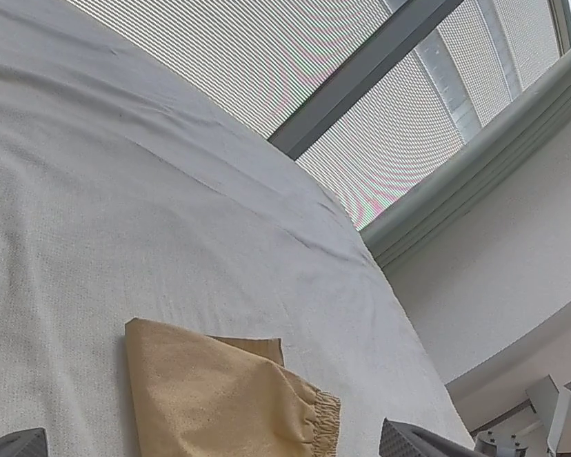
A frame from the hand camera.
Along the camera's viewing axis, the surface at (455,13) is 1.38 metres out.
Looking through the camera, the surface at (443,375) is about 1.83 metres away.
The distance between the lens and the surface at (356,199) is 1.89 metres.
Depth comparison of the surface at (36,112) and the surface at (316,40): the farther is the surface at (316,40).
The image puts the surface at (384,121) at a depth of 1.63 metres.
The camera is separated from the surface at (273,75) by 1.41 metres.
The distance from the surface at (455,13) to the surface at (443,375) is 1.74 metres.
